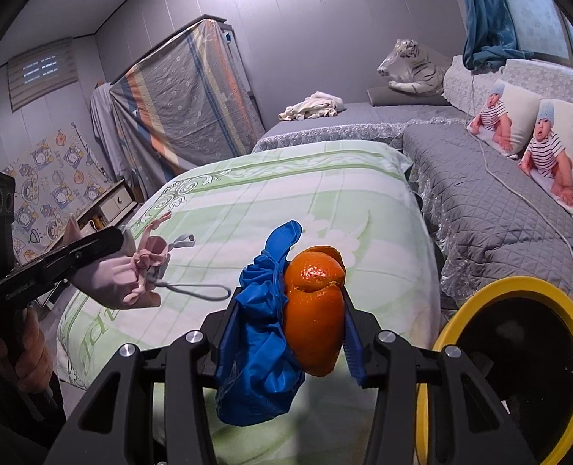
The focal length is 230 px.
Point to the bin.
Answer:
[519,290]

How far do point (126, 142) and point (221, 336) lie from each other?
3.040 meters

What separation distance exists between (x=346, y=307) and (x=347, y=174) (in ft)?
1.259

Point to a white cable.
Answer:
(524,199)

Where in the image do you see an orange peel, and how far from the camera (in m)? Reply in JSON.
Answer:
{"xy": [314, 316], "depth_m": 0.093}

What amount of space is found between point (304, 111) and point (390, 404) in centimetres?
192.5

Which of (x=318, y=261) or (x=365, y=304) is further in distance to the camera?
(x=365, y=304)

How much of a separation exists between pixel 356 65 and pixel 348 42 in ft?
0.824

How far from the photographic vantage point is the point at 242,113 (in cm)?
178.9

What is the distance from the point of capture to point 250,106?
188.5 centimetres

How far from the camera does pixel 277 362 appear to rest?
3.49 inches

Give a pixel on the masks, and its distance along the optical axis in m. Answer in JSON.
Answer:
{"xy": [117, 286], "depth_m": 0.120}

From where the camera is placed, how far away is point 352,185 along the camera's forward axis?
1.306 feet

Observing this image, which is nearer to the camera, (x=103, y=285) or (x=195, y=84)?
(x=103, y=285)

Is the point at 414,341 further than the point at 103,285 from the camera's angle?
Yes

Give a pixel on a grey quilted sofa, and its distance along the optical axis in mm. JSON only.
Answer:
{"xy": [481, 199], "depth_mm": 455}

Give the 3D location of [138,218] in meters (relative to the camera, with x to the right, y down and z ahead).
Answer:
(-0.448, -0.041, 0.604)

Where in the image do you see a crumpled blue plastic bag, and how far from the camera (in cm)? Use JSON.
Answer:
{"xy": [254, 350], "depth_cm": 9.4}

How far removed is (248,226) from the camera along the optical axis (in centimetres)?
39.6

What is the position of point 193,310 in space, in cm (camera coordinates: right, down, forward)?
(-12.1, 10.1, 27.4)

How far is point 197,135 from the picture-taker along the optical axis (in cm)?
195.9

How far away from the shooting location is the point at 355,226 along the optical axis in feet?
1.022

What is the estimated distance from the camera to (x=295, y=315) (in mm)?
96
